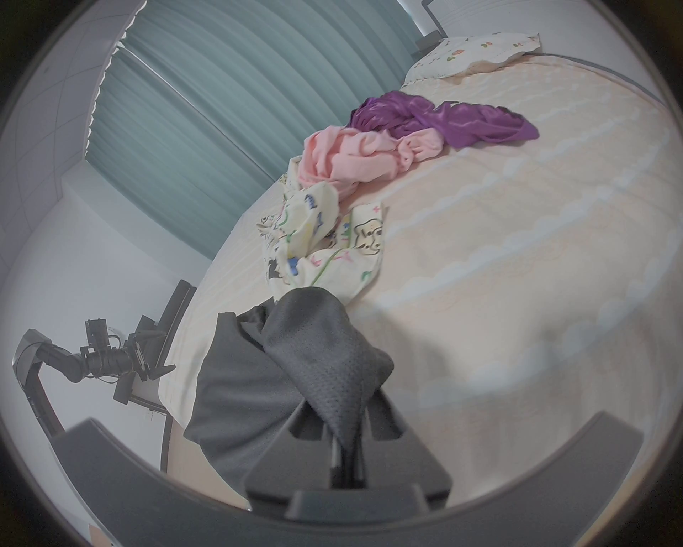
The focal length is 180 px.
camera range to pixel (496, 183) (m)	0.132
depth order pixel (284, 124) vs pixel (456, 266) - farther	pixel (284, 124)
pixel (311, 251) z-depth (m)	0.190
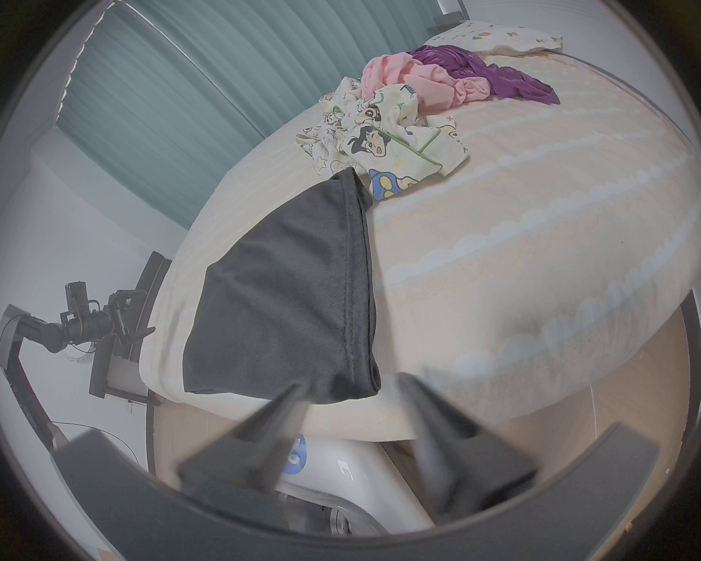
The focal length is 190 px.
camera range to pixel (404, 300) (m)	0.131
depth order pixel (363, 113) vs pixel (458, 250) - farther	pixel (363, 113)
pixel (452, 178) z-depth (m)	0.160
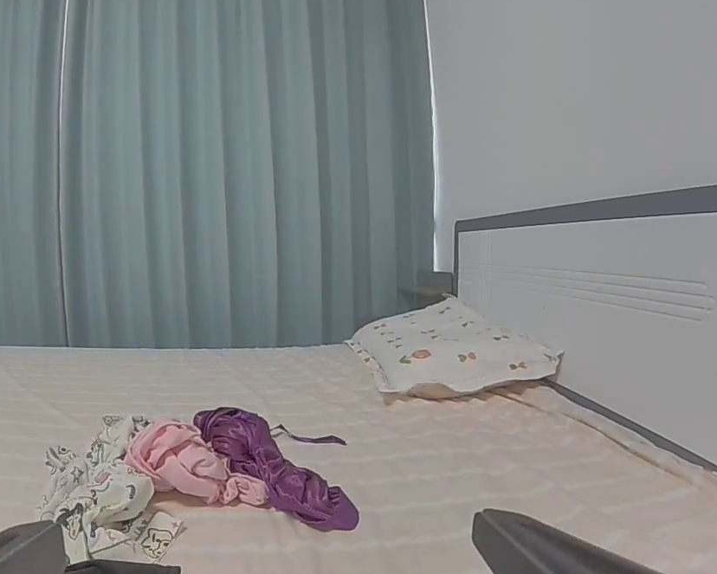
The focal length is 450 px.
camera range to pixel (446, 184) (m)	1.861
depth order pixel (161, 104) vs pixel (400, 361) - farther	pixel (161, 104)
pixel (638, 434) z-depth (m)	0.794
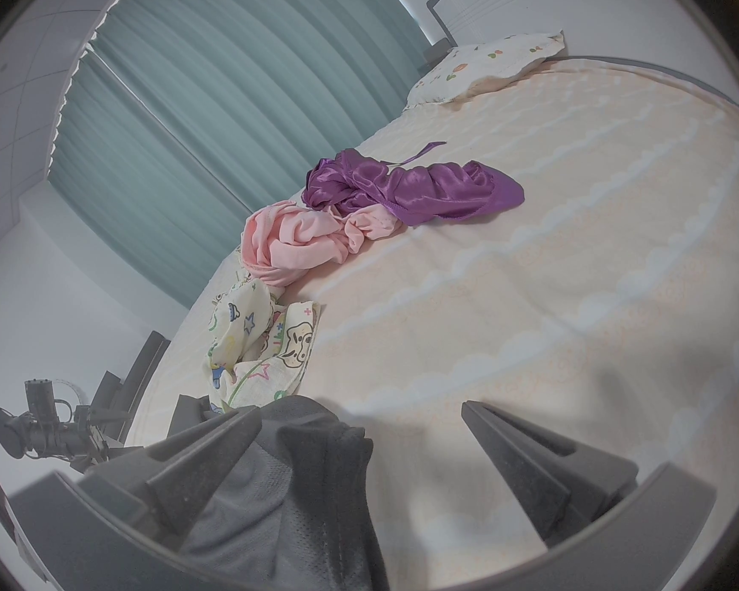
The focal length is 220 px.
camera range to pixel (355, 96) (m)	1.087
depth order pixel (204, 223) vs pixel (188, 281) - farther	pixel (188, 281)
pixel (219, 170) z-depth (m)	1.271
